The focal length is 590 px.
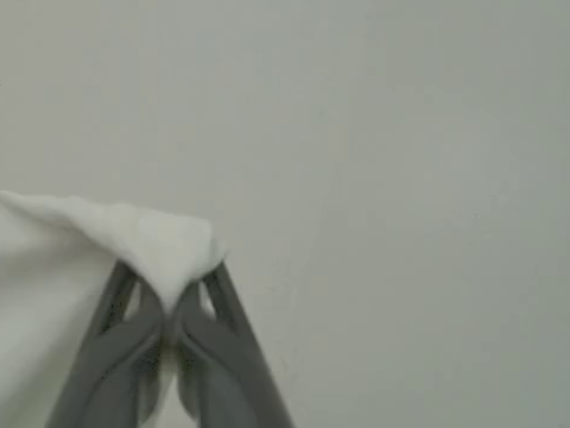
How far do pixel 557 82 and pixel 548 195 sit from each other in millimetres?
75

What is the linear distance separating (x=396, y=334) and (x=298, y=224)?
0.094 m

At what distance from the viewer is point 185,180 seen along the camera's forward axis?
0.403m

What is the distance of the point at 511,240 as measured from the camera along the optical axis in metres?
0.408

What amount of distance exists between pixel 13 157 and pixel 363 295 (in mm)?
257

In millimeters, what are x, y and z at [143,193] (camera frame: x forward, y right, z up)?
(399, -98, 13)

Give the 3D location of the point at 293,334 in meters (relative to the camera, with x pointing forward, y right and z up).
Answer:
(0.405, 0.005, -0.081)

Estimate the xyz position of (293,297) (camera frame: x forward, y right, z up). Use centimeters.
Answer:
(40.4, 0.5, -5.6)

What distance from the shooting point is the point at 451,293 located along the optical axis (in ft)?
1.338

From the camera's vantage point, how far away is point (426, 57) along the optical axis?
1.430 feet

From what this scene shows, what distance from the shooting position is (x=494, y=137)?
0.412 metres

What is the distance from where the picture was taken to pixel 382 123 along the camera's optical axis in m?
0.423

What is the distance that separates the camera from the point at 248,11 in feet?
1.373

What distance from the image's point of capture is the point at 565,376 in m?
0.431

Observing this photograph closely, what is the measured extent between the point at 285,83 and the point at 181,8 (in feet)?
0.306

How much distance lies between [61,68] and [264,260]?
0.646ft

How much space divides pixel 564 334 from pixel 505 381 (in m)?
0.048

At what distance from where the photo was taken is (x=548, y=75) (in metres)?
0.416
